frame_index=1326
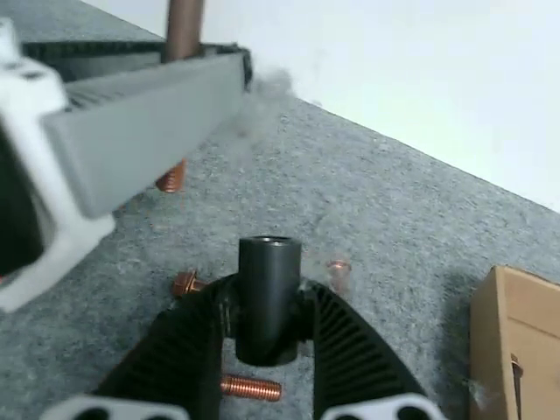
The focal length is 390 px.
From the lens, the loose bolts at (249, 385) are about 198 mm away.
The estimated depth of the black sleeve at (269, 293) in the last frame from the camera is 116 mm.
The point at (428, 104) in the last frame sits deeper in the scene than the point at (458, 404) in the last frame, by 196 mm.
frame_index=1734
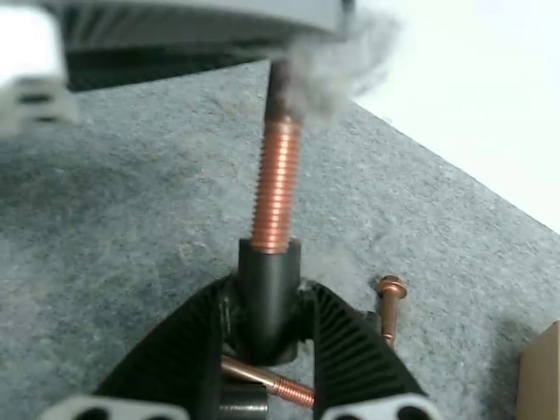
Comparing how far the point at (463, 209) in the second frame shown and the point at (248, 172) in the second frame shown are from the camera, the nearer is the point at (248, 172) in the second frame shown.
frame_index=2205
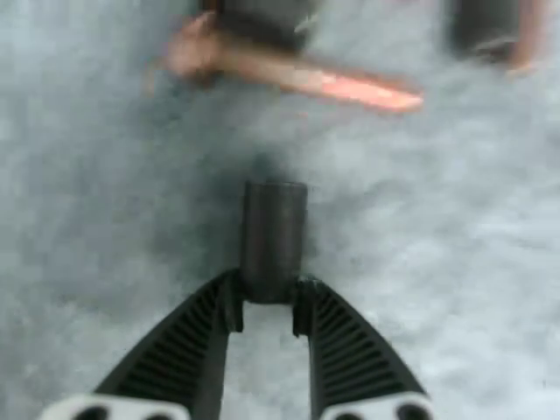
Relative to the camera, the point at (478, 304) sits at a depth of 128 mm.
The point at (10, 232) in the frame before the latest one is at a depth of 215 mm.
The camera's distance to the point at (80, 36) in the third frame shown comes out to 124 mm.
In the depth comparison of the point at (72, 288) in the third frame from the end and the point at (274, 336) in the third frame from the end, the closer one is the point at (274, 336) in the third frame from the end.
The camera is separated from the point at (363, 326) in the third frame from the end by 101 mm.
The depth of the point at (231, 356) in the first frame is 212 mm.
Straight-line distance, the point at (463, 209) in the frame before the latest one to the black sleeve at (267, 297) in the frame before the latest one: 322 mm.
